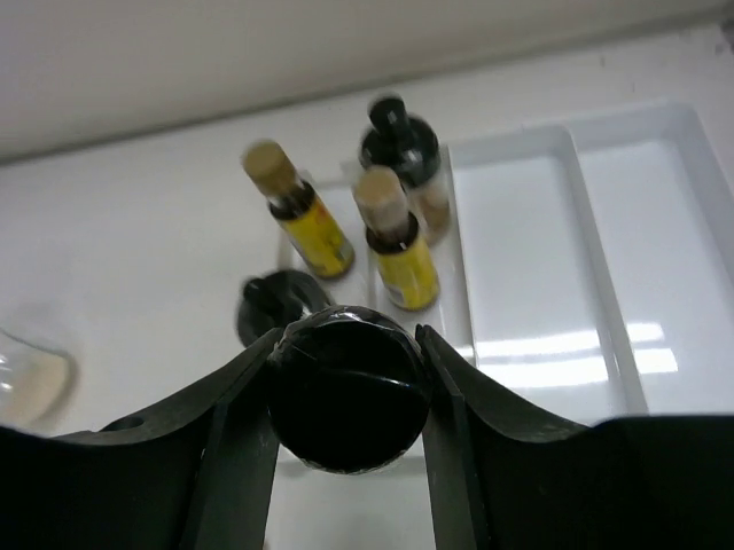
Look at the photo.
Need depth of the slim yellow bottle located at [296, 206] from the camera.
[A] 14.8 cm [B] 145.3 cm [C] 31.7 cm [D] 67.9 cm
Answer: [C] 31.7 cm
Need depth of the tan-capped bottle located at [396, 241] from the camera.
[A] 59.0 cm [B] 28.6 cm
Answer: [B] 28.6 cm
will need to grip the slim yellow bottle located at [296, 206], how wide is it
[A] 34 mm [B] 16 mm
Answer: [A] 34 mm
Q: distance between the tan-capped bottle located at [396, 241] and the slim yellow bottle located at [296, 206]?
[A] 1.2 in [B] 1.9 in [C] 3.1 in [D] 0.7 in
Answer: [C] 3.1 in
